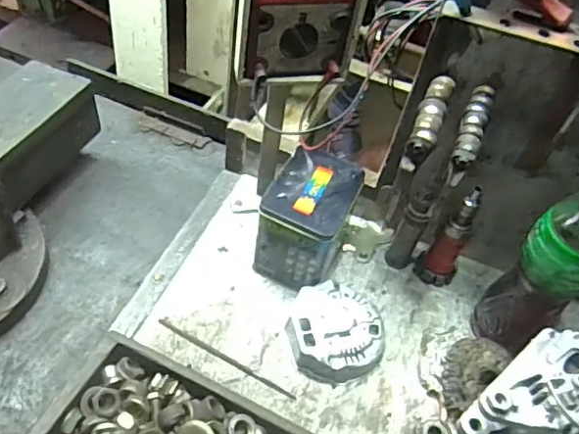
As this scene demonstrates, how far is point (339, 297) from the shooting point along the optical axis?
68.0 cm

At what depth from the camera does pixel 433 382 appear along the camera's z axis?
650 mm

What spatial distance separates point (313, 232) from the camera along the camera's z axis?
0.630 m

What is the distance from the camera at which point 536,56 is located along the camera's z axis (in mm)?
553

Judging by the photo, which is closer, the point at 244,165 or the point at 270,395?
the point at 270,395

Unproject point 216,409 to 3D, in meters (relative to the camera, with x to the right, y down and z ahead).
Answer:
(-0.069, 0.178, 0.518)

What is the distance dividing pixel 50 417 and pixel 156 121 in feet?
1.809

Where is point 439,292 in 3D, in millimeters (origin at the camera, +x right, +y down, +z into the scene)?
(193, 98, 747)

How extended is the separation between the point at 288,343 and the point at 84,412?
0.249m

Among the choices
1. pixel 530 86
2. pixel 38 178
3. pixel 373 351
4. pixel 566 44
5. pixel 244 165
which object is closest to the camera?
pixel 566 44

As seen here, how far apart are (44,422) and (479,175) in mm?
538

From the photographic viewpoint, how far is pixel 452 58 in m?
0.584

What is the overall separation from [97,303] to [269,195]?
10.57 inches

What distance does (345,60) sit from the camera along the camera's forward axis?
598mm

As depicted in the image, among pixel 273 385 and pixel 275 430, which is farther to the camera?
pixel 273 385

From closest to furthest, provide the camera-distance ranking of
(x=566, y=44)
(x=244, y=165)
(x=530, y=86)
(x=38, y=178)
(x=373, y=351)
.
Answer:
(x=566, y=44) < (x=530, y=86) < (x=373, y=351) < (x=38, y=178) < (x=244, y=165)

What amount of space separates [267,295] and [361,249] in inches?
5.91

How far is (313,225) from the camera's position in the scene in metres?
0.633

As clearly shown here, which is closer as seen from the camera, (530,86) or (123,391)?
(123,391)

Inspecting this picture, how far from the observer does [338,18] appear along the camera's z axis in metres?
0.558

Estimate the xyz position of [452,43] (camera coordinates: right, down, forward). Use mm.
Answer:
(164, -176, 575)

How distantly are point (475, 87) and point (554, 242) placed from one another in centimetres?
17.3

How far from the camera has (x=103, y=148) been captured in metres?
0.888
